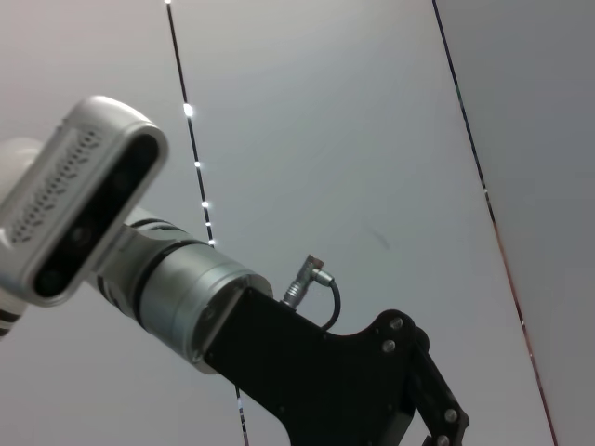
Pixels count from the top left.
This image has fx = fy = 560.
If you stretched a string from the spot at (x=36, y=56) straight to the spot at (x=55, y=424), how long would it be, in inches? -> roughly 18.5 in
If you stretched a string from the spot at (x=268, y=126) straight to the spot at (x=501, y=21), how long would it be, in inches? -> roughly 13.7 in
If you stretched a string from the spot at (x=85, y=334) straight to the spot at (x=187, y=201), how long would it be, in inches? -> roughly 8.3 in
